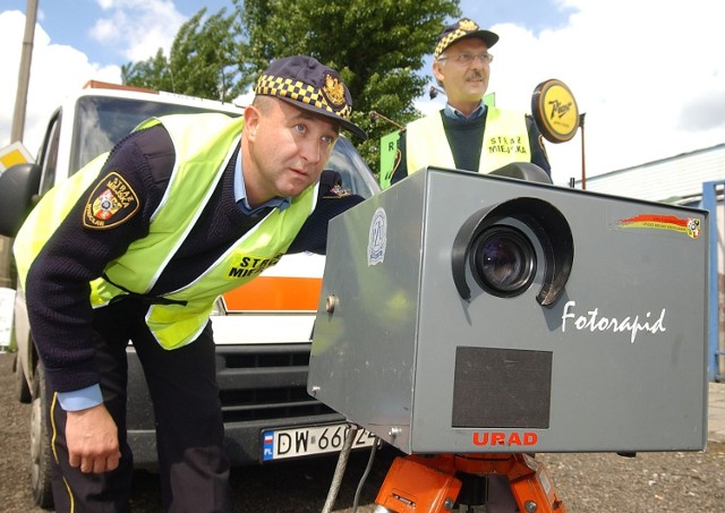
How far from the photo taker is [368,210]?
137 centimetres

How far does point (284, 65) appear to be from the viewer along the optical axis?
1.70 m

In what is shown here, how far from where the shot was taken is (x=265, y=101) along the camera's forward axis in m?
1.68

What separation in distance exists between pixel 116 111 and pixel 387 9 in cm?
799

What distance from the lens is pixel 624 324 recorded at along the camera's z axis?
1.18 meters

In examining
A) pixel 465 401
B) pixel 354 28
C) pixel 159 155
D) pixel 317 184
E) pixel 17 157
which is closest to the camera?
pixel 465 401

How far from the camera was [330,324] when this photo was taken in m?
1.54

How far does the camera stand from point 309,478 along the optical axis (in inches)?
142

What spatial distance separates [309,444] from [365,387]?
1.63m

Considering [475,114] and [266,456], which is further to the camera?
[266,456]

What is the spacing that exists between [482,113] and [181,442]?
1.43 meters

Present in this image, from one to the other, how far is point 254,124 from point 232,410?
55.5 inches

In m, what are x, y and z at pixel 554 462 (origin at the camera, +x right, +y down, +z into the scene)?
(1.19, 1.27, 3.97)

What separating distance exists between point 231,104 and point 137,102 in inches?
25.7

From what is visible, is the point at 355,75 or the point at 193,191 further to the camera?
the point at 355,75

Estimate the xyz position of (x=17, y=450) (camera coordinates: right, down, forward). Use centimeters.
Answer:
(-223, 125, 415)

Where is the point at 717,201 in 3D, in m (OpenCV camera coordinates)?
(3.94, -0.62, 7.12)

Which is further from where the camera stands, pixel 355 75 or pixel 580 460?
pixel 355 75

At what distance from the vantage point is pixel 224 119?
1.97 metres

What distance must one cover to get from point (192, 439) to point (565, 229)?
133cm

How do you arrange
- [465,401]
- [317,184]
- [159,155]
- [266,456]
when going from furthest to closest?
1. [266,456]
2. [317,184]
3. [159,155]
4. [465,401]

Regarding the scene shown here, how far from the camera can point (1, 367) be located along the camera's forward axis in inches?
316

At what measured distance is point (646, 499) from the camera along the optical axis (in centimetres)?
336
